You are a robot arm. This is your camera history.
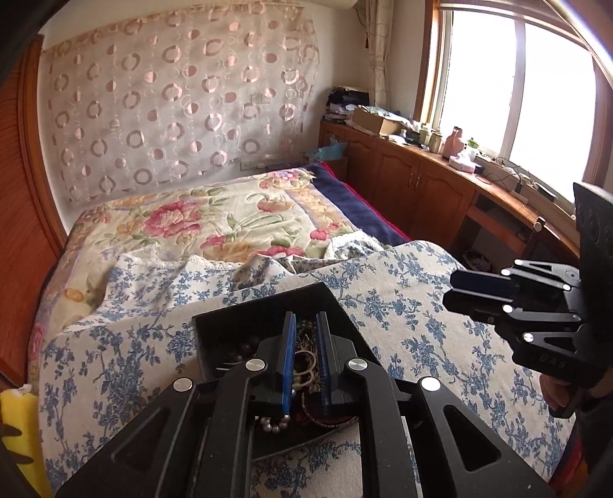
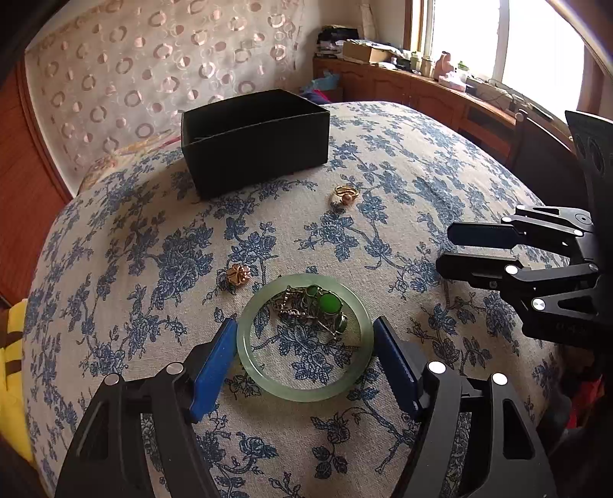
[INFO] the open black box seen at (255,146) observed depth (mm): 174
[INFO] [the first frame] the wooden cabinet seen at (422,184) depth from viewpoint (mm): 1270
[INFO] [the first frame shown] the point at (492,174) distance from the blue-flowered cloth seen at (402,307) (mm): 1480
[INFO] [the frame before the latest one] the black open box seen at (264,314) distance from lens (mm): 214
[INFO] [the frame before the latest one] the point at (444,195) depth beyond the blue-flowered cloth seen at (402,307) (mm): 867
